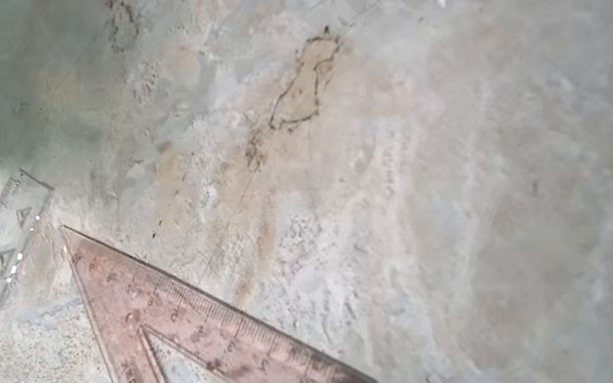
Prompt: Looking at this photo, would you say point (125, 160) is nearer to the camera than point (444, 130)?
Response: no

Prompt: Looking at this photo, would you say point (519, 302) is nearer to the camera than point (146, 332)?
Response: yes

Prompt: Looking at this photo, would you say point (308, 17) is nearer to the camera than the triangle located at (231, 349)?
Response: no

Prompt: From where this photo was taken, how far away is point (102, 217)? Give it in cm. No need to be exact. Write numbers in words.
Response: fourteen centimetres

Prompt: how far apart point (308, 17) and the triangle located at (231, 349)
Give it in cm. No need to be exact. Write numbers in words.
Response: eight centimetres

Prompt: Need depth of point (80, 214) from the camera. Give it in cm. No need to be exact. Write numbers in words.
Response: fifteen centimetres

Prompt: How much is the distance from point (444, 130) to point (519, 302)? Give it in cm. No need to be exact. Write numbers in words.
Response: four centimetres

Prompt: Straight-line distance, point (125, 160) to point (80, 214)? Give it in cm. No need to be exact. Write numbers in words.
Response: two centimetres

